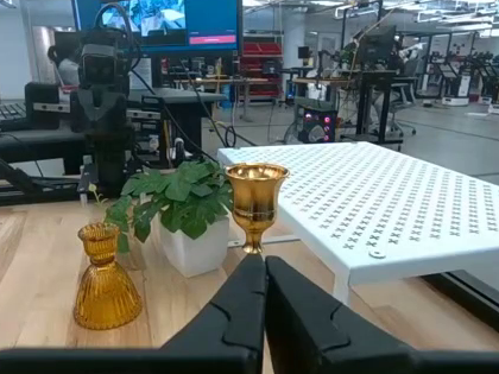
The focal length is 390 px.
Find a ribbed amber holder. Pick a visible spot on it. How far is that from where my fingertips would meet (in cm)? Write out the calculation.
Where the fingertips would meet: at (265, 272), depth ≈ 10.9 cm
Ribbed amber holder: at (109, 303), depth ≈ 38.1 cm
Forward = object depth − fingertip depth = 38.1 − 10.9 = 27.2 cm
Right of the fingertips ≈ -12.6 cm
Down from the fingertips ≈ 7.7 cm
Total distance = √(forward² + right² + down²) = √(27.2² + (-12.6)² + 7.7²) = 30.9 cm
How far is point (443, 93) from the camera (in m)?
5.050
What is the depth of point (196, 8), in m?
1.009
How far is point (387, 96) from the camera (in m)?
4.456
